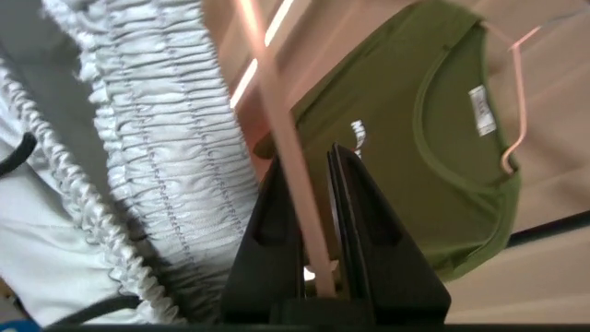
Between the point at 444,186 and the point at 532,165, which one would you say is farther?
the point at 532,165

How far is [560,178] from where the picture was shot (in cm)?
61.4

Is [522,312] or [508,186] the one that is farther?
[522,312]

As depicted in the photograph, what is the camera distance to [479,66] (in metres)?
0.356

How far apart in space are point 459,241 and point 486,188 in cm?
6.8

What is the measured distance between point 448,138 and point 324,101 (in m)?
0.308

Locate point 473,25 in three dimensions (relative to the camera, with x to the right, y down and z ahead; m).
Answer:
(0.226, -0.178, 0.370)

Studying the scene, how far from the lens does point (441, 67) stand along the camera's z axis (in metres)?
0.395

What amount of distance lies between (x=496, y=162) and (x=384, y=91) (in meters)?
0.206

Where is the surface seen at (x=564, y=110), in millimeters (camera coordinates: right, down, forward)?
(476, -101, 517)

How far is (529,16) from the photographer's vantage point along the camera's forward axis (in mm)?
458

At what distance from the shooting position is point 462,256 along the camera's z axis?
34.3 centimetres

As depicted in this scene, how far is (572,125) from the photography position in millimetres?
528

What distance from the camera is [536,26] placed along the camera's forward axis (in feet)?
1.512

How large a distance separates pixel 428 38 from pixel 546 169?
0.423m

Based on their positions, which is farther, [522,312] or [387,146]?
[522,312]

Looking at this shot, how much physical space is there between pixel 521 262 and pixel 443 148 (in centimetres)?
67.9

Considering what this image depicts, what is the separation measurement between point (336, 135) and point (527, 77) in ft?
1.117

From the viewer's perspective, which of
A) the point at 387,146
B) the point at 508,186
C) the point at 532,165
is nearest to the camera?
the point at 508,186

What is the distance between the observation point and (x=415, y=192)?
39.6cm

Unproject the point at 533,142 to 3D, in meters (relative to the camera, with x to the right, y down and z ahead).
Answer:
(0.470, -0.049, 0.578)

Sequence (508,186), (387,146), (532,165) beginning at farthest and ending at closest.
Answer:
(532,165) → (387,146) → (508,186)

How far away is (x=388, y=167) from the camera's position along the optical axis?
440mm
